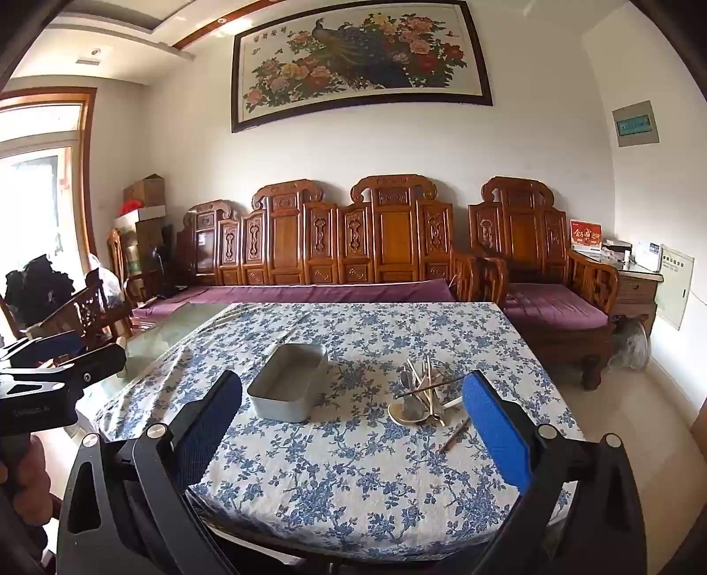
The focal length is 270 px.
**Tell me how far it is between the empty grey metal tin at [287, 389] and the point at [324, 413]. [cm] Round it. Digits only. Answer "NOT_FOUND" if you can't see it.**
12

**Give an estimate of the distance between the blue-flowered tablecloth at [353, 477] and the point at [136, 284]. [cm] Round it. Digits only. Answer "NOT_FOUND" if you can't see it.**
201

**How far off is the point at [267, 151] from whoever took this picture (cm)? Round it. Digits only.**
164

